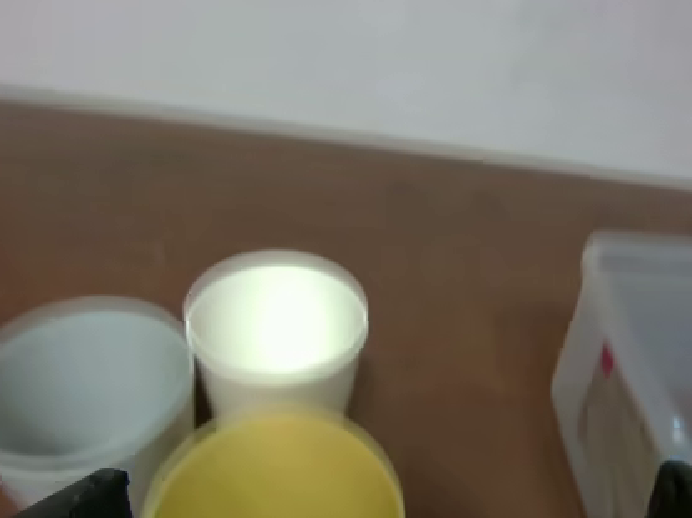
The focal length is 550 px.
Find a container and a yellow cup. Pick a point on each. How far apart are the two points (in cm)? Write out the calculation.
Container: pixel (72, 386), depth ~ 23.3 cm
Yellow cup: pixel (315, 490), depth ~ 19.8 cm
Offset across the image ~ 11.4 cm
Depth offset = 23.3 - 19.8 = 3.5 cm
Distance = sqrt(offset across the image**2 + depth offset**2) = sqrt(11.4**2 + 3.5**2) = 11.9 cm
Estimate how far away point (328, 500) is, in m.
0.197
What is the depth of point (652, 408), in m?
0.202
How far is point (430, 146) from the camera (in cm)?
57.7
